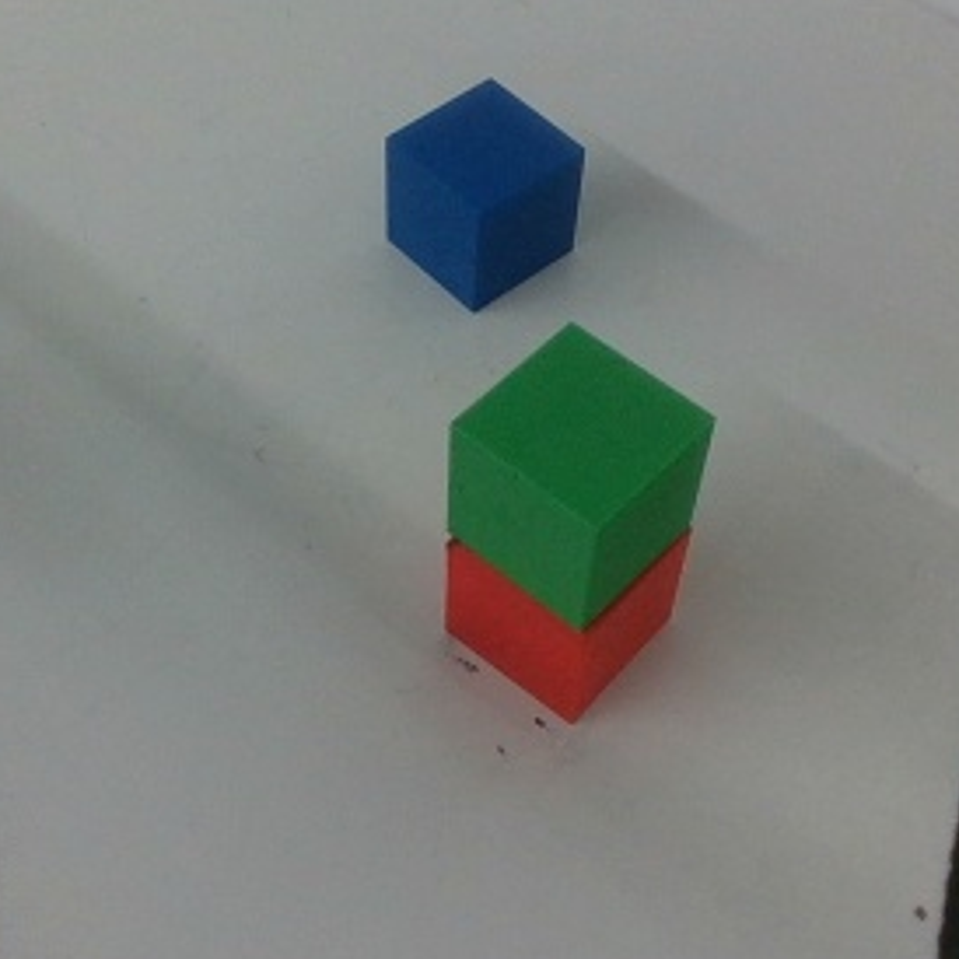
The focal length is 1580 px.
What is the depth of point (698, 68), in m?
0.67
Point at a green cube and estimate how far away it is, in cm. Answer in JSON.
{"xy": [582, 470], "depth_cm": 39.9}
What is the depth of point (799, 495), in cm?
53.2
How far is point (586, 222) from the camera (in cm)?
61.0
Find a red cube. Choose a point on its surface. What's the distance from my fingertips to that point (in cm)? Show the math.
Where the fingertips would meet: at (455, 858), depth ≈ 11.9 cm
Red cube: at (558, 628), depth ≈ 44.0 cm
Forward = object depth − fingertip depth = 44.0 − 11.9 = 32.1 cm
Right of the fingertips ≈ 4.8 cm
Down from the fingertips ≈ 2.3 cm
Distance = √(forward² + right² + down²) = √(32.1² + 4.8² + 2.3²) = 32.5 cm
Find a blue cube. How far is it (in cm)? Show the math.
Pixel: (484, 187)
Opposite edges: (415, 123), (553, 261)
Size in pixels = √((553 − 415)² + (261 − 123)²) = 195 px
True size ≈ 7.3 cm
Depth = focal length × true size / size in pixels = 1580 × 7.3 / 195 = 59.1 cm
